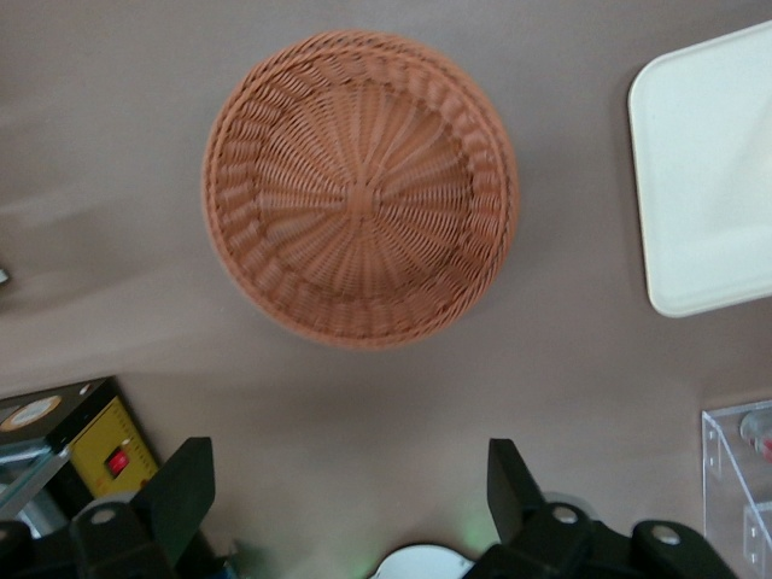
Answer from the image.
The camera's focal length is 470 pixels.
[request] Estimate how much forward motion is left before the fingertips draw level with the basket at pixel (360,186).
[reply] 32.8 centimetres
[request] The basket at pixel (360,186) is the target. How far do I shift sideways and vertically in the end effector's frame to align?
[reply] left by 1.5 centimetres; up by 10.9 centimetres
